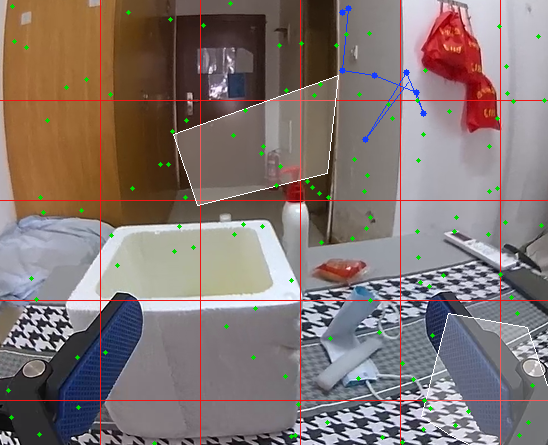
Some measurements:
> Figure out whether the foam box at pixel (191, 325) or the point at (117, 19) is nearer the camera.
Going with the foam box at pixel (191, 325).
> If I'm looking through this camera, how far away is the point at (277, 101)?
About 387.8 cm from the camera.
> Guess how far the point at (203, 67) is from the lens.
It's 358.3 cm away.
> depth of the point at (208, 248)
Around 38.2 cm.
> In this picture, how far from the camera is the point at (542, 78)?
The point at (542, 78) sits about 150.6 cm away.
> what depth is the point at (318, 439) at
The depth is 28.5 cm.
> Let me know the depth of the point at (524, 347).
Estimated at 35.9 cm.
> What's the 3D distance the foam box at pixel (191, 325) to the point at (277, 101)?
393.9 cm or so.
